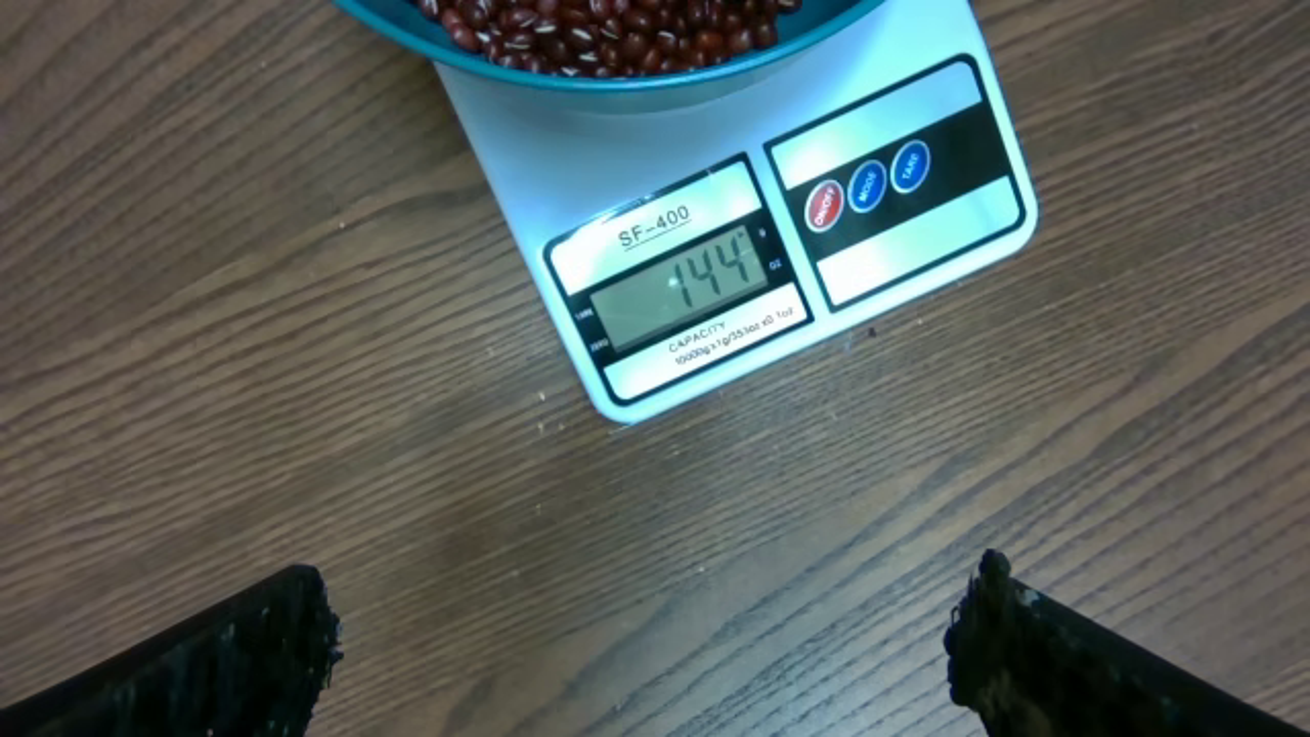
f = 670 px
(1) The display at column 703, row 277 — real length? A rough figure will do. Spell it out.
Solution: Two inches.
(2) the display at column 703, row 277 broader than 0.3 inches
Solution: Yes.
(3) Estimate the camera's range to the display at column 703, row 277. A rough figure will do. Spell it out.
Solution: Eight inches.
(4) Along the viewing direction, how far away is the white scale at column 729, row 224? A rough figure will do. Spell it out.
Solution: Eight inches.
